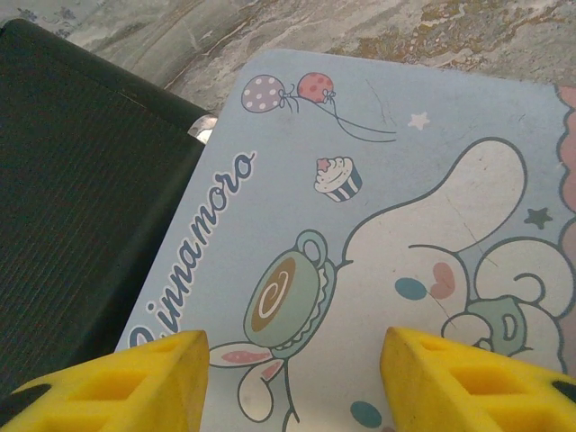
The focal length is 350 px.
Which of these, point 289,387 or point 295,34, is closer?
point 289,387

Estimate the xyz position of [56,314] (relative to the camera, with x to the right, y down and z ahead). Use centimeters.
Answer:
(-9.2, 3.9, 13.9)

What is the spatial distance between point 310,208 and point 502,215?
0.183 ft

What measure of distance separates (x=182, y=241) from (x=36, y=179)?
3.51 inches

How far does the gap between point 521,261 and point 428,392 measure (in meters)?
0.052

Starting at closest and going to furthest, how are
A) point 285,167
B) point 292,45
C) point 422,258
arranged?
point 422,258 < point 285,167 < point 292,45

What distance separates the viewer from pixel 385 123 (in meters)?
0.115

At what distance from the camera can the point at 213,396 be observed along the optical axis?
4.33 inches

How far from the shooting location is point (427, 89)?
0.113 m

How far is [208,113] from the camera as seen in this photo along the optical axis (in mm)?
146

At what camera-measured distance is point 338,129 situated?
12.1cm

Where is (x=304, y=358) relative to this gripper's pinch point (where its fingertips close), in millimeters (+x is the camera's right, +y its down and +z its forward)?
(4, 7, 10)

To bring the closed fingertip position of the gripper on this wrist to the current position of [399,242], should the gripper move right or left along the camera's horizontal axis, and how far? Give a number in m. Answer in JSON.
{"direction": "right", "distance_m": 0.031}

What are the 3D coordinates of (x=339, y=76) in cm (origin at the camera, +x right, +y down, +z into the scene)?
(1.9, -5.1, 12.8)

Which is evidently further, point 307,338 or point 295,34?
point 295,34

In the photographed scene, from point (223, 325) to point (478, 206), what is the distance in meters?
0.086

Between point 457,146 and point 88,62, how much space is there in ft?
0.566

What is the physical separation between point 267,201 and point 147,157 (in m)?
0.059

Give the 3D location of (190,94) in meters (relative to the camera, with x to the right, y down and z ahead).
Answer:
(-0.063, -0.080, 0.232)

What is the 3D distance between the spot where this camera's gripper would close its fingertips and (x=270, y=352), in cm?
1.7

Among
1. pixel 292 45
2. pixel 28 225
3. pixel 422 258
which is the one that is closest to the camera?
pixel 422 258

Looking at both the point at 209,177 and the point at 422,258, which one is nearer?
the point at 422,258

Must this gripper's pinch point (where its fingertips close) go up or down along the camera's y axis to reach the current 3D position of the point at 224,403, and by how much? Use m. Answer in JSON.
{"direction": "down", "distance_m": 0.023}

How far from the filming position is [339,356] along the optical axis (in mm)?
101

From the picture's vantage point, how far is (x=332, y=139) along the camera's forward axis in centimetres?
12.1

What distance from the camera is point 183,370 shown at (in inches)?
3.02

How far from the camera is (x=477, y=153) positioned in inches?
4.07
